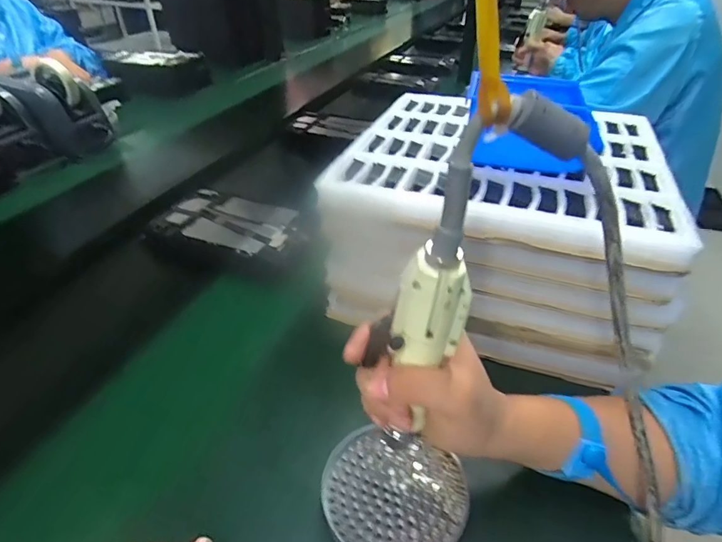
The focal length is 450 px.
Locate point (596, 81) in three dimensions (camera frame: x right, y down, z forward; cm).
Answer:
(40.6, -32.6, 74.9)

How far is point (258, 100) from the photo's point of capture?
1.255 metres

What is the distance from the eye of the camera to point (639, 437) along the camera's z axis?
27.4 centimetres

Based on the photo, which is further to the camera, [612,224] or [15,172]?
[15,172]

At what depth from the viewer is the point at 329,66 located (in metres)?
1.695

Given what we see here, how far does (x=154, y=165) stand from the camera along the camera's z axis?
1303 mm

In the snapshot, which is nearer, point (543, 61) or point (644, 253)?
point (644, 253)

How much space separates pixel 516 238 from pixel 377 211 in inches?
5.18

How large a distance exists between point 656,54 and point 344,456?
2.598ft

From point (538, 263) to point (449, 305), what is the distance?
186mm

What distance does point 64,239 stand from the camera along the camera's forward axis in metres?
0.943

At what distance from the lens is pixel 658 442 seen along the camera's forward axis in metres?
0.332

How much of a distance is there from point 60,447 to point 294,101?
62.51 inches

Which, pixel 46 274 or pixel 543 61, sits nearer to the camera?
pixel 46 274

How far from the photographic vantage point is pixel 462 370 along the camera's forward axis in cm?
28.5

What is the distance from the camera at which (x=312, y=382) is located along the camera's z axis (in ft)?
1.627

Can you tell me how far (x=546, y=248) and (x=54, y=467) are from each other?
58.0 cm

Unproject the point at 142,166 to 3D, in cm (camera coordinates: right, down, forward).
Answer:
(-61.8, -29.6, 127.9)

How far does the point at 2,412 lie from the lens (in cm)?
87.1

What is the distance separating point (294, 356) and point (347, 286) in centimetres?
10.3

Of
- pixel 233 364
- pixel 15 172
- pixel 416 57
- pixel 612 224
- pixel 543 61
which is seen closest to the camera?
pixel 612 224

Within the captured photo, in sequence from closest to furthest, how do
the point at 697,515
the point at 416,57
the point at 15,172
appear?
the point at 697,515, the point at 15,172, the point at 416,57

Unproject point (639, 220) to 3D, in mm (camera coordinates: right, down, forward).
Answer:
(239, -43, 375)
